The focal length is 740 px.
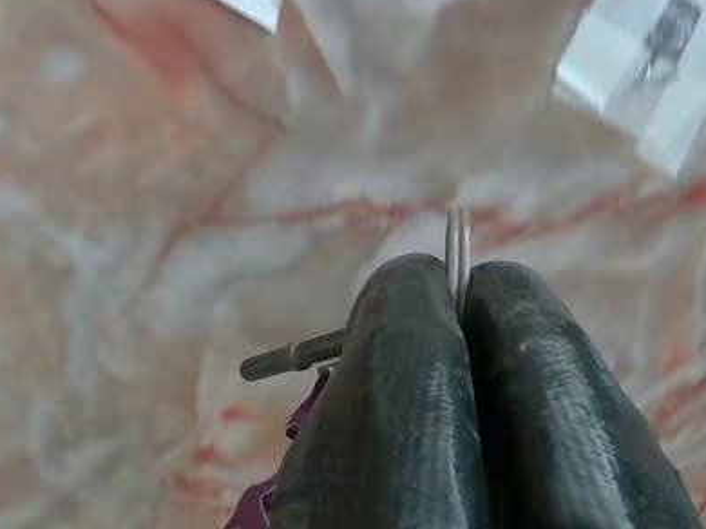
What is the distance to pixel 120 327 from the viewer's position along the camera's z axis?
9.89 inches

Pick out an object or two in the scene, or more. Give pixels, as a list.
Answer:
- dark key (290, 354)
- purple tag (252, 515)
- thin key ring (455, 234)

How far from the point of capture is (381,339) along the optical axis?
6.9 centimetres

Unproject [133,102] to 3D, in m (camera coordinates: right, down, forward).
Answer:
(-0.065, -0.048, 0.216)

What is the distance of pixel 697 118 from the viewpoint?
0.322 metres

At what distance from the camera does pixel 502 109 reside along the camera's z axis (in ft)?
0.895

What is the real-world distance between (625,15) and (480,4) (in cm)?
6.8

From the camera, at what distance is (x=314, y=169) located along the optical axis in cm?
25.1

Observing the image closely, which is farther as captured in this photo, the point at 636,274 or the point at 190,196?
the point at 636,274

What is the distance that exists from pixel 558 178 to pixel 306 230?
0.114 metres

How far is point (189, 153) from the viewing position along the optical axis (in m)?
0.230

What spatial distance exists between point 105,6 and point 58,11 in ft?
0.040

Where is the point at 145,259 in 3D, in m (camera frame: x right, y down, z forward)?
(-0.068, -0.002, 0.243)

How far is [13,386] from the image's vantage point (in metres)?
0.246

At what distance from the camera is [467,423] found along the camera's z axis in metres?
0.062

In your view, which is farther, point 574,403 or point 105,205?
point 105,205

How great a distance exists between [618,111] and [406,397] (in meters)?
0.271

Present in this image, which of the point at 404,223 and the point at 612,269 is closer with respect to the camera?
the point at 404,223
